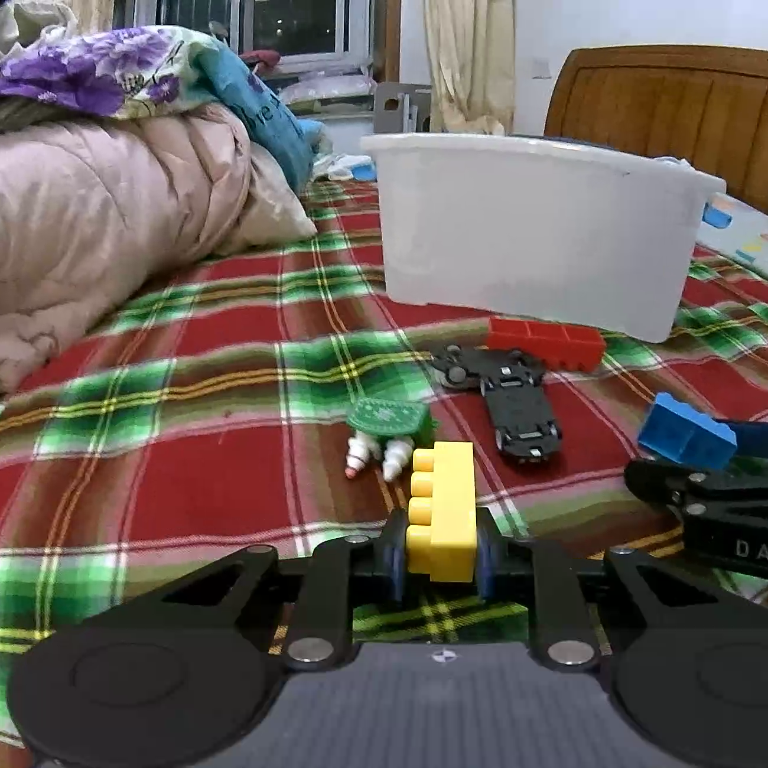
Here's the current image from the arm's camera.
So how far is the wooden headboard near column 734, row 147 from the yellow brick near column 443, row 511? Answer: Around 120.8 centimeters.
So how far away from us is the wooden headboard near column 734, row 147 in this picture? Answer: The camera is 76.6 centimeters from the wooden headboard near column 734, row 147.
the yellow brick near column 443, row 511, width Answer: About 2.2 centimeters, judging by the image.
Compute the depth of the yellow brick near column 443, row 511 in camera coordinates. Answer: About 13.6 centimeters from the camera.
